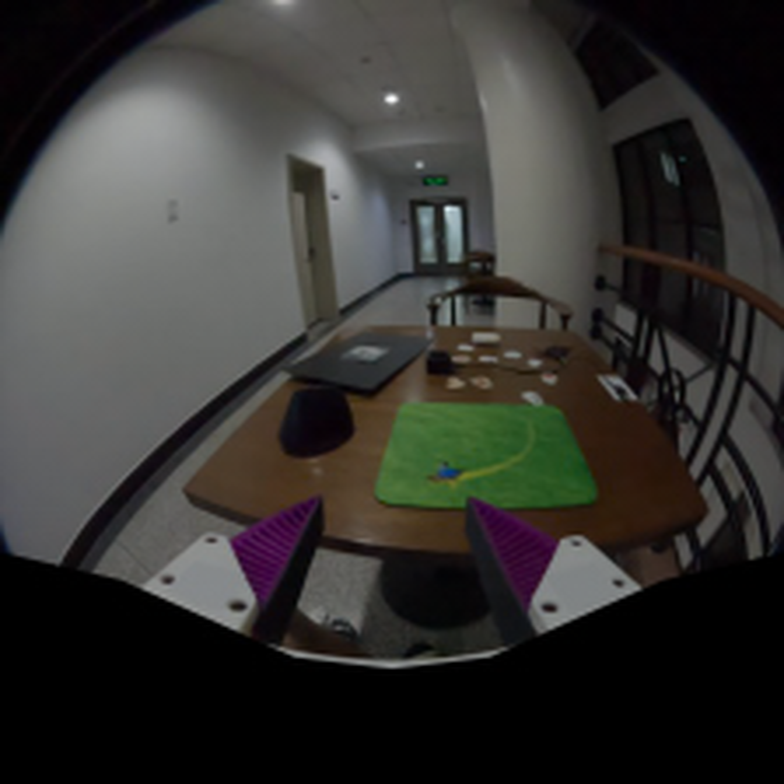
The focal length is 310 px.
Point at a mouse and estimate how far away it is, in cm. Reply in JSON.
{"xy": [316, 418], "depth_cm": 39.8}
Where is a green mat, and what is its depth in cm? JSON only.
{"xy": [474, 453], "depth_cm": 37.0}
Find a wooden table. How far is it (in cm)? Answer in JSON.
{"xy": [264, 474], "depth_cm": 36.0}
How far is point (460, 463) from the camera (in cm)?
35.6
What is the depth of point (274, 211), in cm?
228.1
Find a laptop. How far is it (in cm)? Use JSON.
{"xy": [351, 358], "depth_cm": 65.4}
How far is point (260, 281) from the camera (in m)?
2.33
